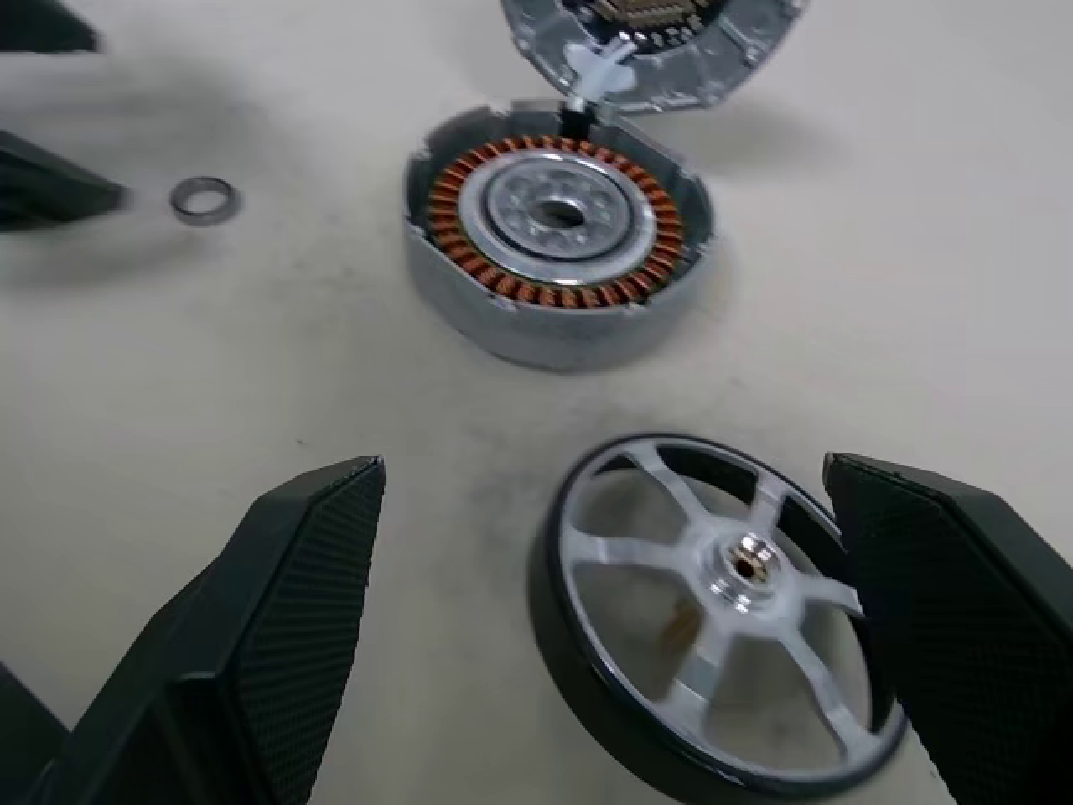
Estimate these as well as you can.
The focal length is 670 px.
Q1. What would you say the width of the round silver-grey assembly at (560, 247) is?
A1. 0.089 m

